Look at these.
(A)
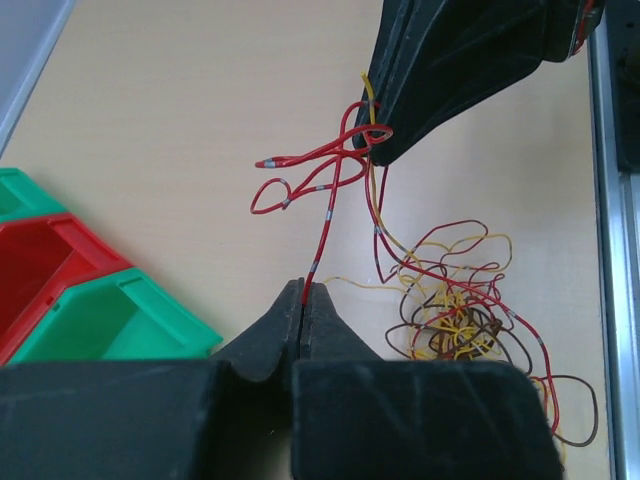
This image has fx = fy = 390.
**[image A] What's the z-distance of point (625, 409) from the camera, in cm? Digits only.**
27

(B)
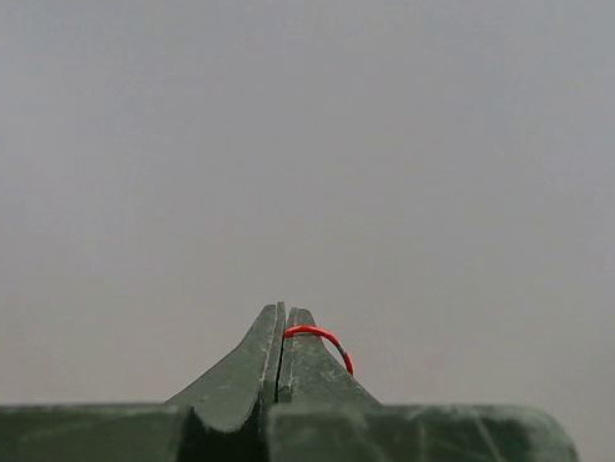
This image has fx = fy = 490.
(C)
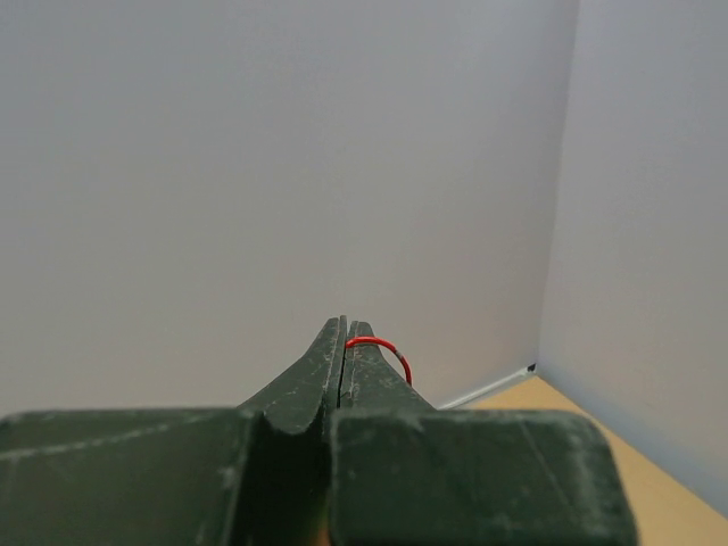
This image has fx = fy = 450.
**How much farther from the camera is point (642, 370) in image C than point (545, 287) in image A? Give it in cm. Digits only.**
47

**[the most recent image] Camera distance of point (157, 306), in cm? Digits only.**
58

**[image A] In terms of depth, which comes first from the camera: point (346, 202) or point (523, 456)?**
point (523, 456)

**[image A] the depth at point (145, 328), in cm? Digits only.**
38

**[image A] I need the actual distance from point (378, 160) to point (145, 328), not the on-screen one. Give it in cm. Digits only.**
32

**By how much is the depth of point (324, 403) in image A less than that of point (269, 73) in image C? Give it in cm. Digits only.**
49

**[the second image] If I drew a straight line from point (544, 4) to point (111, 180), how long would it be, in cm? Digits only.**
52

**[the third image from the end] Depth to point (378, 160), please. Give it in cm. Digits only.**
15

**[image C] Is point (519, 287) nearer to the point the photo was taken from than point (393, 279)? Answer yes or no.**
No

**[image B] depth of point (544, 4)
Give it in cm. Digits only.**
53

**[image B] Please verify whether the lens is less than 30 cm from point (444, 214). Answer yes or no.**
No

